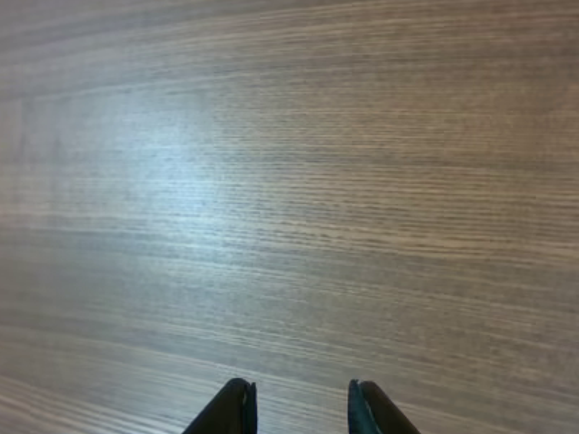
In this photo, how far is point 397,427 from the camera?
0.069 metres

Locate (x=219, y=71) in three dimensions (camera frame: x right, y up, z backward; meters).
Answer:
(-0.047, 0.099, -0.320)

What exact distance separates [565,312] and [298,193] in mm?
161

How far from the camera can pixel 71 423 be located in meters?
0.338

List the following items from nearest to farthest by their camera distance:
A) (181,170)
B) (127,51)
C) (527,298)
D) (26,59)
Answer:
(527,298) < (181,170) < (127,51) < (26,59)

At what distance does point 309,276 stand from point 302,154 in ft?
0.249

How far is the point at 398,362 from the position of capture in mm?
259

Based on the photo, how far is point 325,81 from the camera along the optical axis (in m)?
0.291

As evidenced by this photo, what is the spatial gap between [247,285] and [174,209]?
7.6 cm

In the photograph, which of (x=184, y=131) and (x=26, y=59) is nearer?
(x=184, y=131)

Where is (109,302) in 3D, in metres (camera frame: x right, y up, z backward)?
(-0.128, -0.061, -0.335)

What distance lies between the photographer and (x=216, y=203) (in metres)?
0.311

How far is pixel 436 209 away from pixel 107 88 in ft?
0.839

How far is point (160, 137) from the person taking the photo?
1.091 feet

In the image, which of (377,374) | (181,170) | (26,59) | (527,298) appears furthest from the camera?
(26,59)

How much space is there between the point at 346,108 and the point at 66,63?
0.234 m

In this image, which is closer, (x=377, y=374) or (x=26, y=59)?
(x=377, y=374)

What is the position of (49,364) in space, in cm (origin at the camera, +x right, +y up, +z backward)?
(-18.0, -11.1, -35.0)

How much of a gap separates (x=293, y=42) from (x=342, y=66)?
38mm

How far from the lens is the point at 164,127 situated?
332mm

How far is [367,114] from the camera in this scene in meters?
0.279

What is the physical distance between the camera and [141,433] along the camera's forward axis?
31.6 cm

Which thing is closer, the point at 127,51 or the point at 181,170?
the point at 181,170
